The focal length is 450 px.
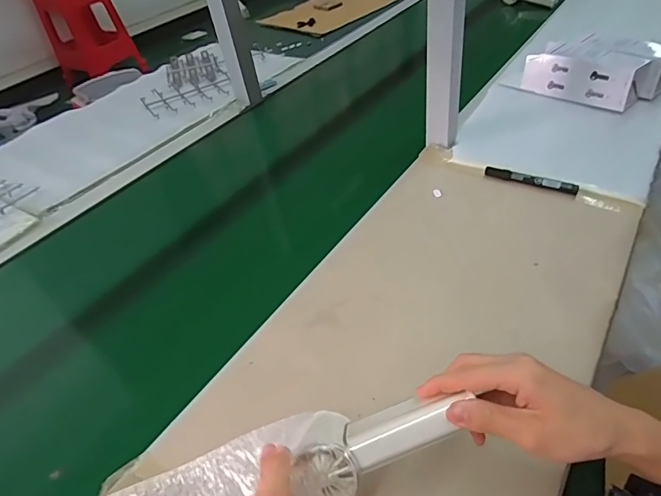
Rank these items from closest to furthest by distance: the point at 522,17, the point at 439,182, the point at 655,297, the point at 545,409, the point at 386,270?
the point at 545,409 < the point at 386,270 < the point at 439,182 < the point at 655,297 < the point at 522,17

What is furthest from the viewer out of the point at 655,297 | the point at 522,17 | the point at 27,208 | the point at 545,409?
the point at 522,17

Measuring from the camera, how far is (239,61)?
35.74 inches

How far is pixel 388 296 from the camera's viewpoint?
538 millimetres

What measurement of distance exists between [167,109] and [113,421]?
623 mm

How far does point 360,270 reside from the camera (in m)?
0.57

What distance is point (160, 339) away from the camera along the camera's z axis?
0.66 meters

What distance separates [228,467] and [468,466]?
0.21 meters

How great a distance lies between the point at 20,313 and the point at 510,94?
914 millimetres

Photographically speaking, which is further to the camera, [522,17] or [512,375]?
[522,17]

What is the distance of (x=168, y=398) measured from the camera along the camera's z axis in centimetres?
63.9

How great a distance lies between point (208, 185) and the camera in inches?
34.57

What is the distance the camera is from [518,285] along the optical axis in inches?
20.40

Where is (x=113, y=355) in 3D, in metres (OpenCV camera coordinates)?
(-0.281, 0.141, 0.618)

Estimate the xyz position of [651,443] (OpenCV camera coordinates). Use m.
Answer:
(0.214, 0.130, 0.277)

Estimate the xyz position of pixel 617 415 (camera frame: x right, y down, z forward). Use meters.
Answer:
(0.194, 0.113, 0.283)

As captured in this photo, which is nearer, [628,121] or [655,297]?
[628,121]

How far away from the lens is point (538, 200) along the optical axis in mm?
603

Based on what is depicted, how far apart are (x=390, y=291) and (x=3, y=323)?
64.3 cm

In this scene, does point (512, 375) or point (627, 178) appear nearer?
point (512, 375)

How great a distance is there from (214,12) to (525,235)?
682 millimetres

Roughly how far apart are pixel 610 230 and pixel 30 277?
885mm

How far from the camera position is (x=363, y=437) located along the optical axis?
1.088 ft
